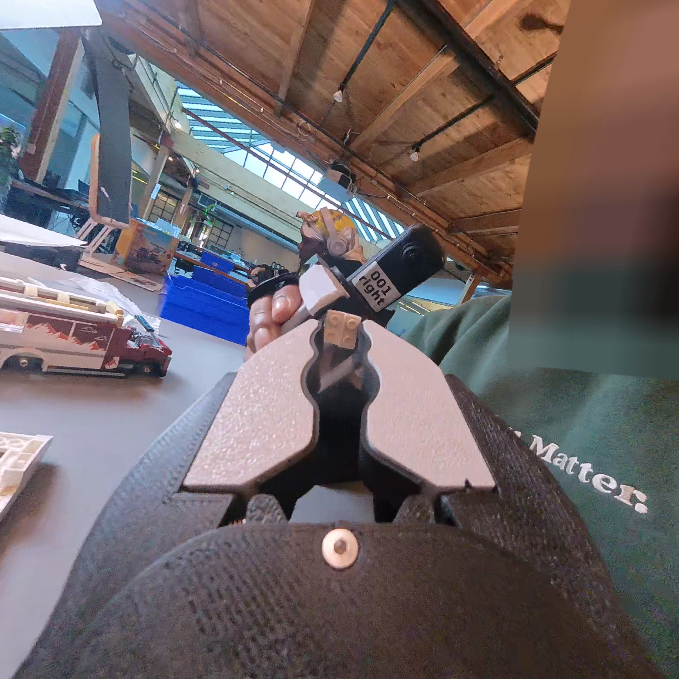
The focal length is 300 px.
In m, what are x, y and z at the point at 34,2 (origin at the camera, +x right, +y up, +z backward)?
(-0.412, 0.456, -0.417)

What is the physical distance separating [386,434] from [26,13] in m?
0.727

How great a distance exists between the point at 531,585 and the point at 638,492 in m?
0.233

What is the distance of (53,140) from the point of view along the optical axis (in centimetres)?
415.7

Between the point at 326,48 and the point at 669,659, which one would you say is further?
the point at 326,48

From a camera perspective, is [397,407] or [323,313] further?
[323,313]

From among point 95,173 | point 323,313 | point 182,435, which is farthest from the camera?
point 95,173

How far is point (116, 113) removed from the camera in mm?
933

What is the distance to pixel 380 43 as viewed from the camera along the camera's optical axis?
297.9 cm

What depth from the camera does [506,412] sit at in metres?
0.281

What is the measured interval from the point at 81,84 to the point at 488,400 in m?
6.615

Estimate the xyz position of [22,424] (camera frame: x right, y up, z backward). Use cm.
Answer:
(-23.3, -6.3, -22.1)

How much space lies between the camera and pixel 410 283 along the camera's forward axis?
263 mm

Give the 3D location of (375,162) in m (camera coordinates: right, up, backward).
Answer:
(0.609, 2.941, -5.012)

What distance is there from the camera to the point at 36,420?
0.231 metres

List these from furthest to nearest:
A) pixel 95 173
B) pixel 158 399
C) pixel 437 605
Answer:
pixel 95 173 > pixel 158 399 > pixel 437 605

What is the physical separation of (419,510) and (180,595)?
4.2 centimetres

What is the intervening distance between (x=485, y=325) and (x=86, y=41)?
1.199 meters

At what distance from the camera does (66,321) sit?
284 mm

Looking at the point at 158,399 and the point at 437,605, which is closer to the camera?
the point at 437,605

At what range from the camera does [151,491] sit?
2.43 inches

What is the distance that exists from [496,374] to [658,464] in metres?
0.136

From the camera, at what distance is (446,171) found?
173.78 inches
